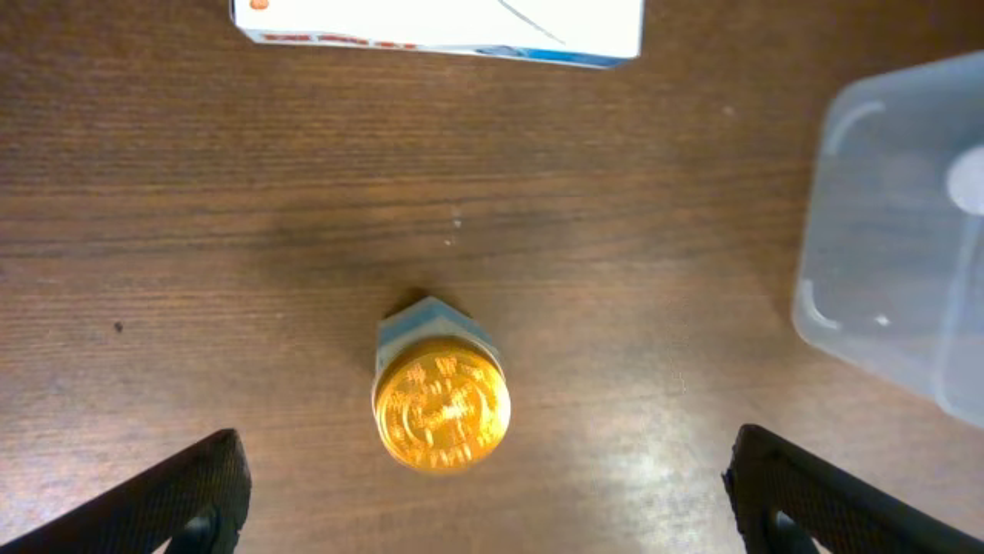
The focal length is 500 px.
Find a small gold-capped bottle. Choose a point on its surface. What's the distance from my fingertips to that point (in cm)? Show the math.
Where the fingertips would meet: pixel (489, 455), depth ≈ 9.5 cm
Small gold-capped bottle: pixel (442, 408), depth ≈ 14.3 cm
Ahead = object depth − fingertip depth = 14.3 − 9.5 = 4.8 cm
Right of the fingertips ≈ -1.4 cm
Down from the fingertips ≈ 0.3 cm
Total distance = √(ahead² + right² + down²) = √(4.8² + (-1.4)² + 0.3²) = 5.0 cm
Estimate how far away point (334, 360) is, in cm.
18.6
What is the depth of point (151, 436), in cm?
17.8
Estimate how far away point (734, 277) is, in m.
0.215
